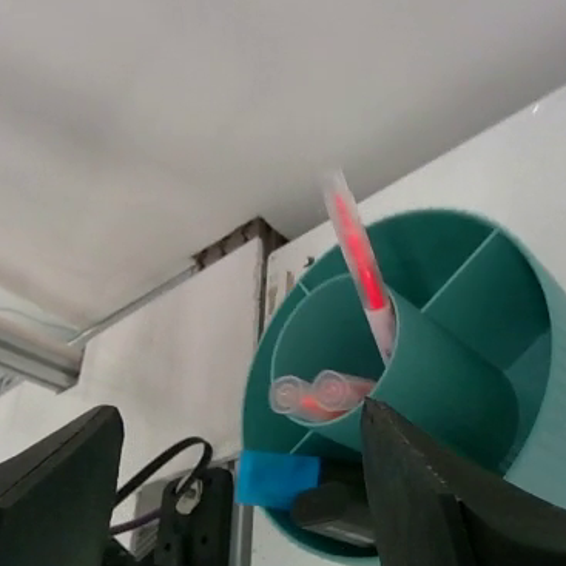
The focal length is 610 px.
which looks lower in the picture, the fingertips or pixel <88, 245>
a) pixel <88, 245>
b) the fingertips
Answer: b)
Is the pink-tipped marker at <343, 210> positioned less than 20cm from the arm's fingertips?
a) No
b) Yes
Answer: b)
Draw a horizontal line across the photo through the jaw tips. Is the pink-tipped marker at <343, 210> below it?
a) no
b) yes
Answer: a)
